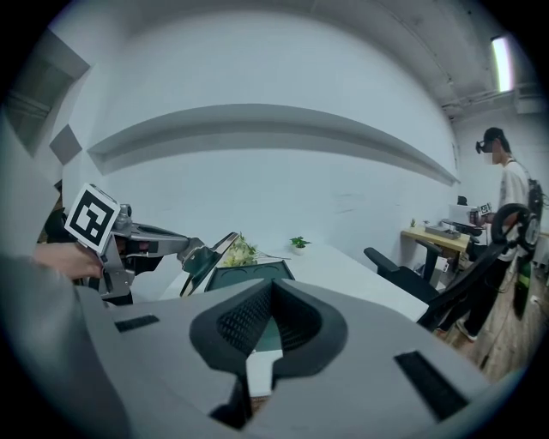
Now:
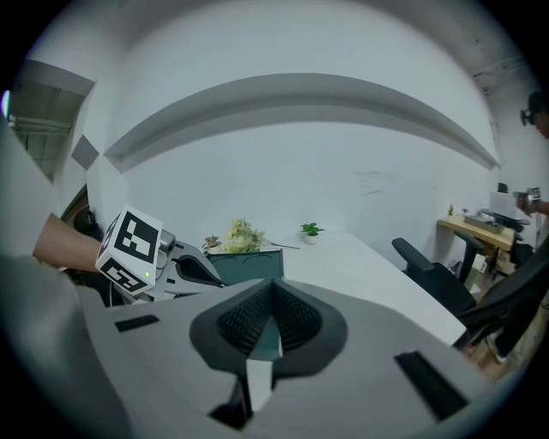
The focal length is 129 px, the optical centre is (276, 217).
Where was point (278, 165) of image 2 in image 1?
[272, 185]
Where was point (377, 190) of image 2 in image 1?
[350, 209]
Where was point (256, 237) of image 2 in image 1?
[252, 250]
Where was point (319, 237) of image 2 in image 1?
[306, 249]
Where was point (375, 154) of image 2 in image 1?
[350, 180]
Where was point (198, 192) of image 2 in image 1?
[192, 205]
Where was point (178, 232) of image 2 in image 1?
hidden
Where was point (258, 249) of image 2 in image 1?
[255, 261]
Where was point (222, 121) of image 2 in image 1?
[222, 137]
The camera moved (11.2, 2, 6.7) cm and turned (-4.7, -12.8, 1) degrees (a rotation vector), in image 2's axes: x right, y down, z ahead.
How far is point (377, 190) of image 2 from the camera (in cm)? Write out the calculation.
Match in image 1: (350, 209)
Lens distortion: too large to triangulate
Depth by eye ≈ 58.5 cm
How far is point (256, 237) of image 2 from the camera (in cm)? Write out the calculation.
Match in image 1: (252, 250)
Lens distortion: small
Corrected for the turn = (252, 250) rotated by (4.7, 12.8, -1) degrees = (282, 239)
Parallax in x = 282 - 256 = 26 px
Pixels from centre = 282 - 276 = 6 px
Depth = (focal length · move right - pixels from centre · move ahead) / parallax = (129 · 11.2 - 6 · 6.7) / 26 = (1444.8 - 40.2) / 26 = 1404.6 / 26 = 54.0 cm
